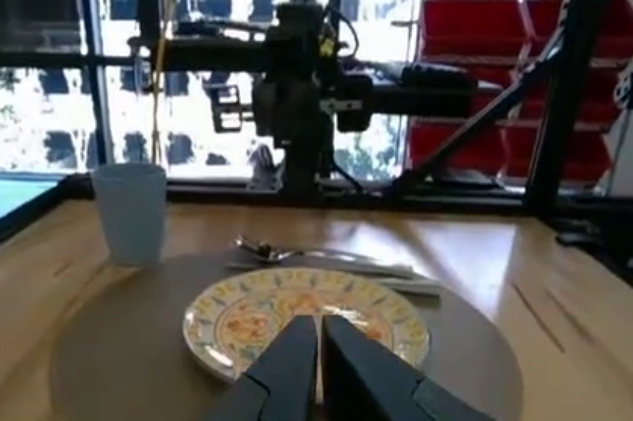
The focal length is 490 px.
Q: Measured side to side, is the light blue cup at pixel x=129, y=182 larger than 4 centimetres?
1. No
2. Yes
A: 2
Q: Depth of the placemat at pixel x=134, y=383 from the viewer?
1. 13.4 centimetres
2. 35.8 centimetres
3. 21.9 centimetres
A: 2
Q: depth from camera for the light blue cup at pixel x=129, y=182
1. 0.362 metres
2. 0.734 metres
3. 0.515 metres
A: 3
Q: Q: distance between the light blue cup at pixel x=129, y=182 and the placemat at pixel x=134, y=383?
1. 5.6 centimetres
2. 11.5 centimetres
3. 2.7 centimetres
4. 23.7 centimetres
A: 4
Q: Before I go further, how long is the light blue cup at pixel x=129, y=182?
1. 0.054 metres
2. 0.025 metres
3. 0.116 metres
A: 3
